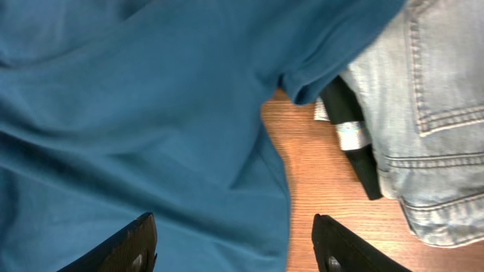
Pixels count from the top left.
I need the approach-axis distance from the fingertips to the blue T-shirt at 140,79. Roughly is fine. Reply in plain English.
Along where the gripper points, the separation between its tips and the blue T-shirt at 140,79 is 189 millimetres.
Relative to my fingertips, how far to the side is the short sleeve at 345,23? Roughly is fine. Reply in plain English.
Taken left-right from the claw, the short sleeve at 345,23 is located 81 millimetres right.
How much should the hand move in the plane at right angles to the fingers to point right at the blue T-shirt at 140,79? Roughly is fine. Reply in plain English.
Before approaching the blue T-shirt at 140,79, the arm must first move 107 millimetres left and 17 millimetres up.
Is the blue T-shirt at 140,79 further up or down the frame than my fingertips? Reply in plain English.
The blue T-shirt at 140,79 is further up in the frame.
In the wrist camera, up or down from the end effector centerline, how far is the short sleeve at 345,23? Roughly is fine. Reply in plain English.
Aligning the fingers with the short sleeve at 345,23, as seen in the wrist camera, takes a vertical move of 72 millimetres up.
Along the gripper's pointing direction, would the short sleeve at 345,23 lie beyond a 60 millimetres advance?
Yes
